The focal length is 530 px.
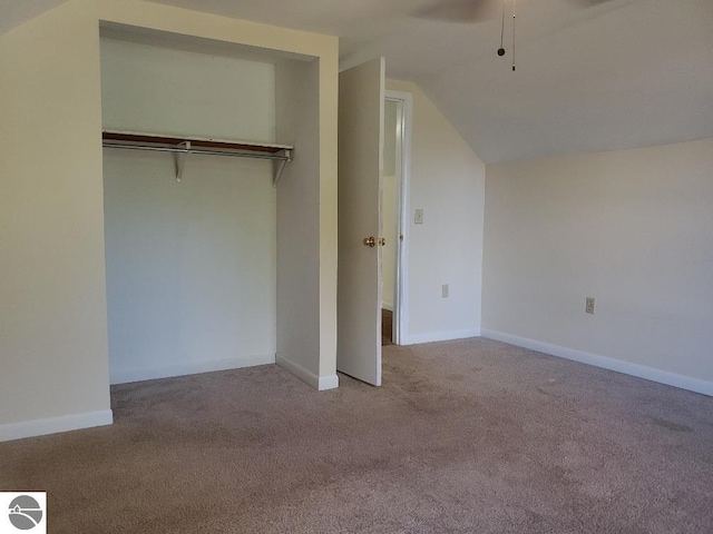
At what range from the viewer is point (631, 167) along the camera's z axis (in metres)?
3.49

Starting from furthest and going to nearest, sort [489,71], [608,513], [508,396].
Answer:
[489,71]
[508,396]
[608,513]

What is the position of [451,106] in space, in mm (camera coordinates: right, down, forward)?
(750, -1267, 4199)

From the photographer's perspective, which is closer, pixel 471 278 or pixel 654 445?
pixel 654 445

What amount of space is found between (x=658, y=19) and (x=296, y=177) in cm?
208

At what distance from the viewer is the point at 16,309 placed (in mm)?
2365

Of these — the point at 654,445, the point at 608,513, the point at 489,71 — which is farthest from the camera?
the point at 489,71

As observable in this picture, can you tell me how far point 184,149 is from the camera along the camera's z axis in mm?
3096

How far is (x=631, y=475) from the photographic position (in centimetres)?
209

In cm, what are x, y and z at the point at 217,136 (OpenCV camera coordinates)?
(-88, -83, 339)

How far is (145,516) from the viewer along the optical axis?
5.83ft

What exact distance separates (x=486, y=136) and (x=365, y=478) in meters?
3.07

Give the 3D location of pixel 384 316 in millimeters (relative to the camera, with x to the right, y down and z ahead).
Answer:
(288, 502, 5402)

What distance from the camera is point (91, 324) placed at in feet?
8.27

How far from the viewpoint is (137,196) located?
3.19 metres

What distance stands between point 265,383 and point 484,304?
2219mm

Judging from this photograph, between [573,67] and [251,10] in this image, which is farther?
[573,67]

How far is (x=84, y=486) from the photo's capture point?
1966mm

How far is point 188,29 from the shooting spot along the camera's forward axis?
267 centimetres

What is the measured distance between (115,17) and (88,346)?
1.55 metres

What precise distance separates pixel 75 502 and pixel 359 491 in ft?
3.25

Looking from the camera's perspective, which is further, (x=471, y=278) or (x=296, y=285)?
(x=471, y=278)

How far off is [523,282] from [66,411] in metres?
3.28
